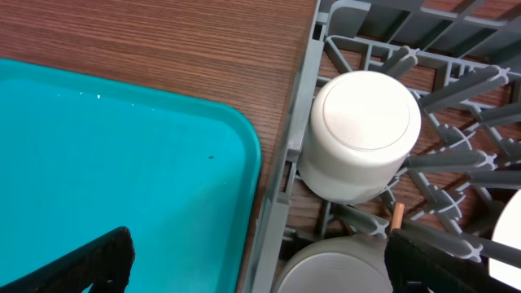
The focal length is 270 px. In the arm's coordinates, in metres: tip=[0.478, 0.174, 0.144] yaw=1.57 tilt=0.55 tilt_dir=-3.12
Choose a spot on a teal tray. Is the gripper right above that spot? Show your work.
Teal tray: at (131, 155)
Going straight down, the gripper lands at: (260, 217)
Error right in the picture ≈ -0.122 m
Error up in the picture ≈ 0.043 m
Picture right, in the arm's axes = (cos(yaw), sin(yaw)) = (cos(1.57), sin(1.57)) = (0.001, 1.000)
Picture up, in the arm's axes = (-sin(yaw), cos(yaw)) = (-1.000, 0.001)
Move = error right × picture right + error up × picture up = -0.122 × (0.001, 1.000) + 0.043 × (-1.000, 0.001) = (-0.043, -0.122) m
New position = tip + move = (0.478, 0.174) + (-0.043, -0.122) = (0.435, 0.052) m
Distance to move = √((-0.043)² + (-0.122)²) = 0.129 m
Lined up (within 0.02 m)? 0.129 ≥ 0.02, so no
